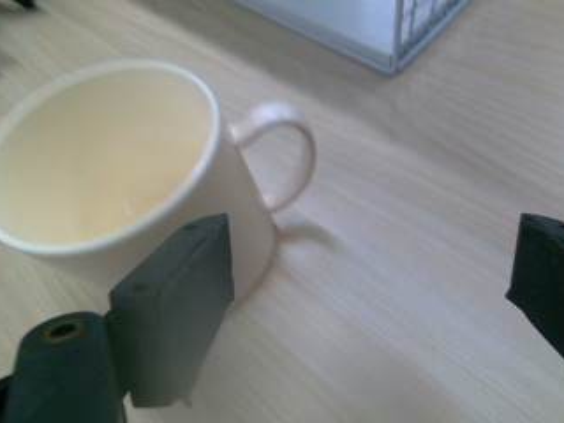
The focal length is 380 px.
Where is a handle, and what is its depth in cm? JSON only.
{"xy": [274, 115], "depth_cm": 15.7}
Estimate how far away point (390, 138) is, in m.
0.24
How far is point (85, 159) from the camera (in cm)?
16.0
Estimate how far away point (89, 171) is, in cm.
16.2
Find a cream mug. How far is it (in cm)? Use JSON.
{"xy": [110, 161], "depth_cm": 16.6}
